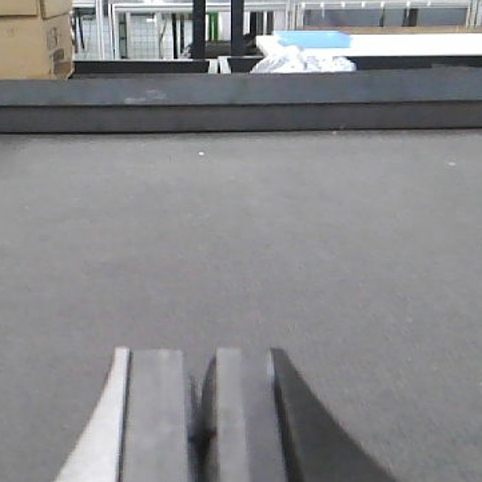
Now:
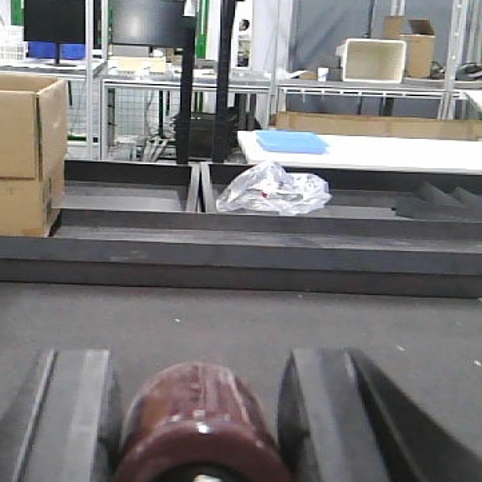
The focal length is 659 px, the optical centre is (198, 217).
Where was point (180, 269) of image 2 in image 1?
[202, 112]
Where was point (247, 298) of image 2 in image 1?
[277, 137]
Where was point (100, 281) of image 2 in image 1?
[116, 129]
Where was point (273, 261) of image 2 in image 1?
[303, 98]
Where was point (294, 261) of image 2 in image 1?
[327, 96]
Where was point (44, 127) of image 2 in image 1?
out of view
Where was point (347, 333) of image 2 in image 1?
[391, 155]
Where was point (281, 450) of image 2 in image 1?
on the gripper
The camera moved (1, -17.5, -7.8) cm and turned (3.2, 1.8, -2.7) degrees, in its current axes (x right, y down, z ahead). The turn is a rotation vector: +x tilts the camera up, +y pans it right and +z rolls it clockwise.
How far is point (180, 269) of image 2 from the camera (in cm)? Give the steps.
Match in image 1: (202, 112)
Lens distortion: small
Without the rotation = (202, 112) rotated by (-3.2, -1.8, 2.7) degrees = (185, 149)
Shift in y = 149 − 269 = -120 px
Pixels from centre = 149 − 217 = -68 px
Depth = (focal length × move down − pixels from centre × move ahead) ÷ shift = (659 × (-17.5) − (-68) × (-7.8)) ÷ (-120) = (-11532.5 − 530.4) ÷ (-120) = -12062.9 ÷ (-120) = 100.5 cm
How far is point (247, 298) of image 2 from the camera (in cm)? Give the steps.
Match in image 1: (277, 137)
Lens distortion: small
Without the rotation = (277, 137) rotated by (-3.2, -1.8, 2.7) degrees = (259, 178)
Shift in y = 178 − 298 = -120 px
Pixels from centre = 178 − 217 = -39 px
Depth = (focal length × move down − pixels from centre × move ahead) ÷ shift = (659 × (-17.5) − (-39) × (-7.8)) ÷ (-120) = (-11532.5 − 304.2) ÷ (-120) = -11836.7 ÷ (-120) = 98.6 cm
